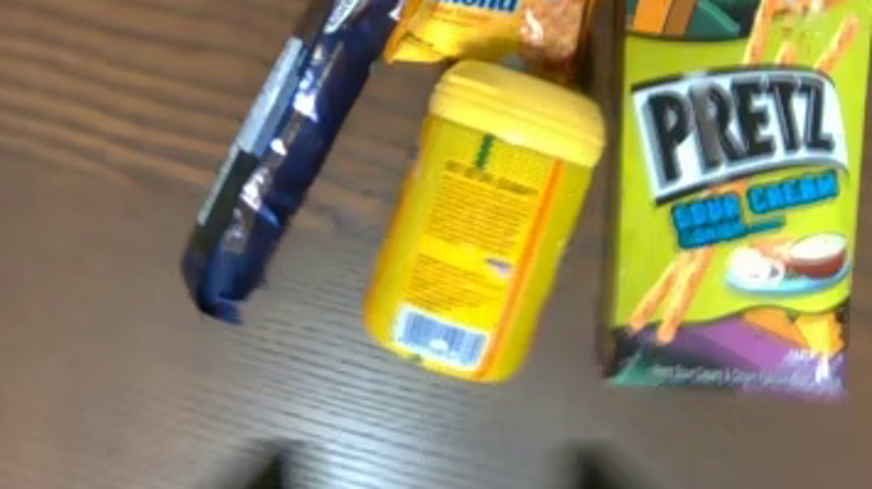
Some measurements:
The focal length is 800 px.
Prompt: If you're looking at the packet at column 750, row 1 in the image and want to look at the blue wrapper at column 330, row 52 next, which way do you shift your gaze, left or right?
Response: Left

Prompt: Filling the blank in 'the blue wrapper at column 330, row 52 is to the ___ of the packet at column 750, row 1', which word makes it true, right or left?
Response: Left

